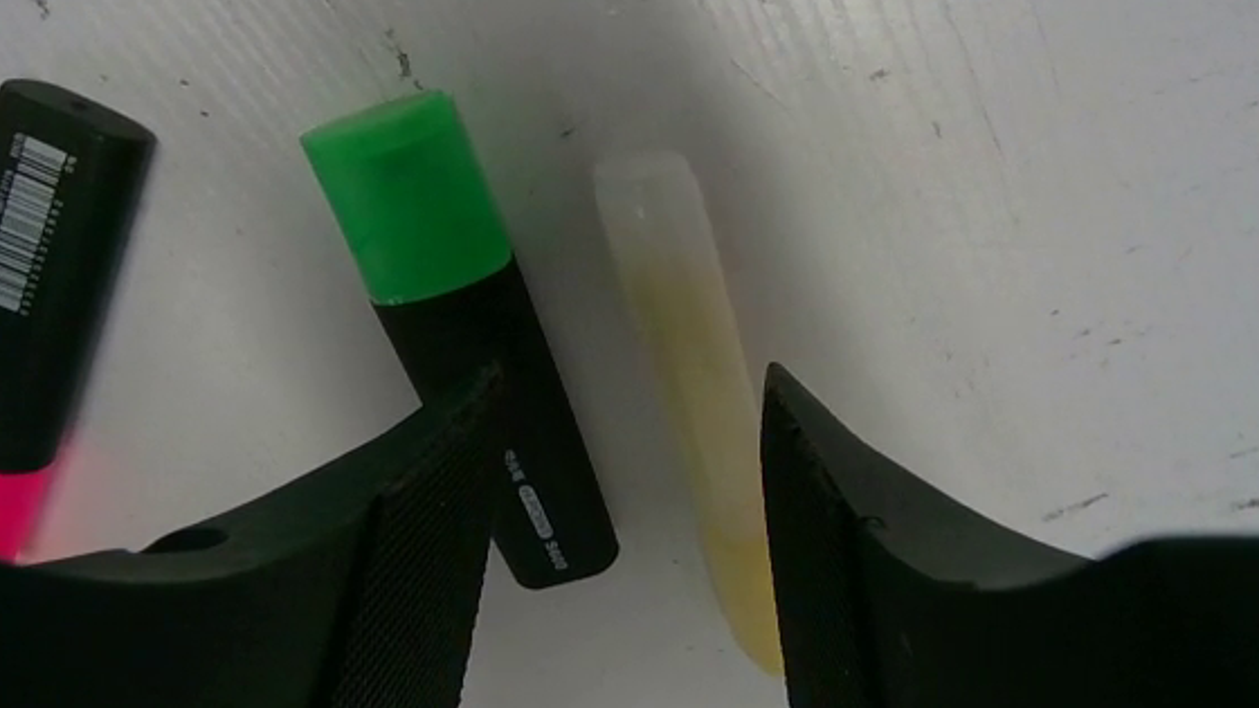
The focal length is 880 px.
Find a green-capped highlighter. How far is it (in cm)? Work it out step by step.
Location: (459, 336)
Opposite edges: (407, 371), (536, 318)
Size in the image = √((536 − 407)² + (371 − 318)²) = 139 px
True size ≈ 2.6 cm
Distance = focal length × true size / size in the image = 880 × 2.6 / 139 = 16.5 cm
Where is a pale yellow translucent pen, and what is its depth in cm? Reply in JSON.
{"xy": [695, 405], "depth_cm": 17.5}
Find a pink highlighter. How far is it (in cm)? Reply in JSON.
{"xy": [14, 340], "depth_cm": 15.8}
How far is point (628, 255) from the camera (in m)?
0.170
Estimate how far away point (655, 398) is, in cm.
18.3
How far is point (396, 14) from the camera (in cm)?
15.2
